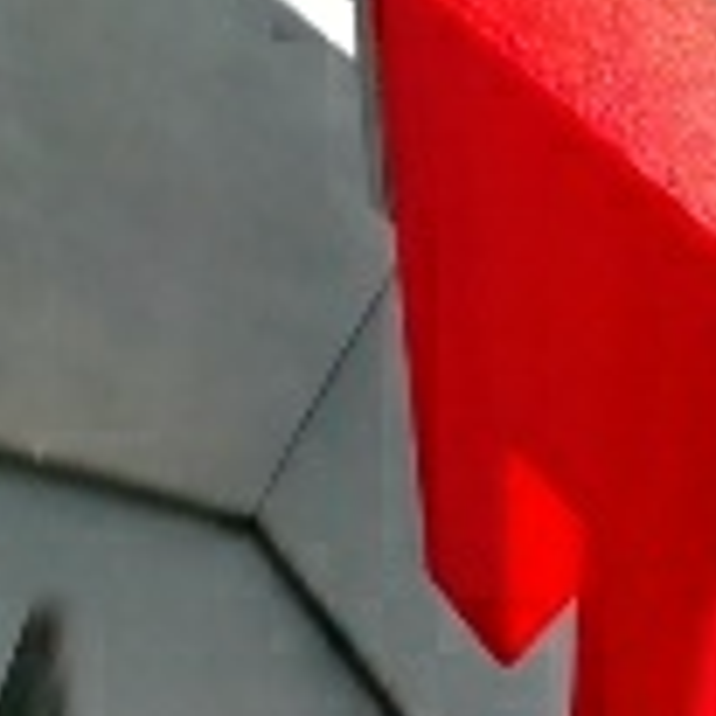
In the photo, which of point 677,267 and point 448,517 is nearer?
point 677,267

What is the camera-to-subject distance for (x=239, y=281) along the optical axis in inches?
20.13

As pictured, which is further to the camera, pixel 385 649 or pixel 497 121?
pixel 385 649

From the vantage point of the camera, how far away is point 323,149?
568 mm

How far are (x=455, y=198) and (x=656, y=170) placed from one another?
0.049 metres

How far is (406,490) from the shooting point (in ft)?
1.603

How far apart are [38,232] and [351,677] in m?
0.175

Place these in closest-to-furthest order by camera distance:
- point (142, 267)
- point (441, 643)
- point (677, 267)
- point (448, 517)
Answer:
point (677, 267)
point (448, 517)
point (441, 643)
point (142, 267)

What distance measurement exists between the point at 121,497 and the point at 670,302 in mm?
338

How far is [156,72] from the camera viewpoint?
0.499 meters

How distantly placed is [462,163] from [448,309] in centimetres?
2.8

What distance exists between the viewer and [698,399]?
0.155 m

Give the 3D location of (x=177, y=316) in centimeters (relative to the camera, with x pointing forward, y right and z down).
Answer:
(48.2, -7.4, -1.2)

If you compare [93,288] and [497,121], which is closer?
[497,121]

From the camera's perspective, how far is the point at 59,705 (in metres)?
0.183

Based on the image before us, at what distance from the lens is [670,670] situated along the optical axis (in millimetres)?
191

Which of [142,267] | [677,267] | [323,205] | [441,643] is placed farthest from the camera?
[323,205]

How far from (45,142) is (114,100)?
38 millimetres

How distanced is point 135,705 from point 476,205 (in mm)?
205

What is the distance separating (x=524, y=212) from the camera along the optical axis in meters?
0.174

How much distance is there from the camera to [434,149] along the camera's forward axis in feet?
0.620

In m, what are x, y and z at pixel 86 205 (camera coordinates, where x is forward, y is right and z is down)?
(0.460, -0.105, -0.044)

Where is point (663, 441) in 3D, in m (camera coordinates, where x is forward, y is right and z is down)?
(0.166, 0.048, 0.009)
